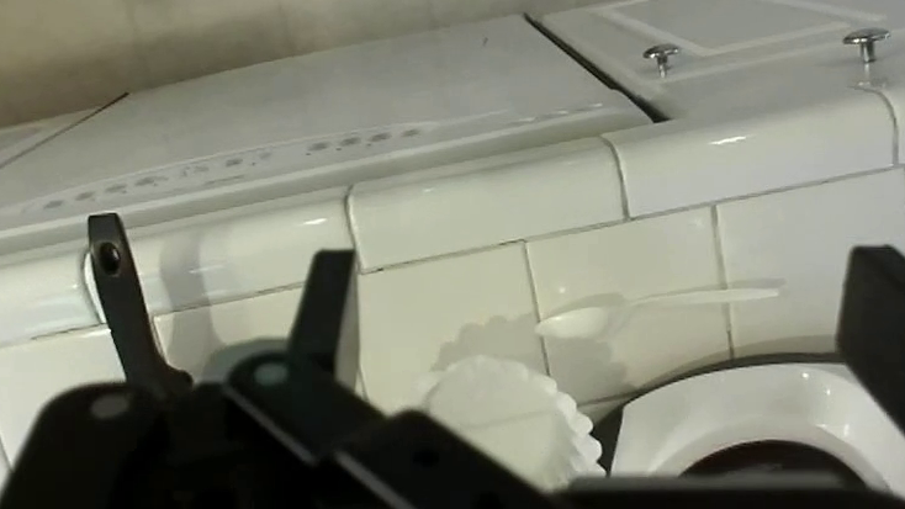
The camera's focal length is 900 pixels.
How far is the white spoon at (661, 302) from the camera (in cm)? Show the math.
True size ≈ 13.6 cm
Endpoints: (536, 328), (762, 283)
Size in the image = √((762 - 536)² + (328 - 283)²) = 230 px
Distance = focal length · true size / size in the image = 900 · 13.6 / 230 = 53.2 cm
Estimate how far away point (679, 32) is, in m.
0.916
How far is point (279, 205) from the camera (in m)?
0.528
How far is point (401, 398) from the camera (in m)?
0.544
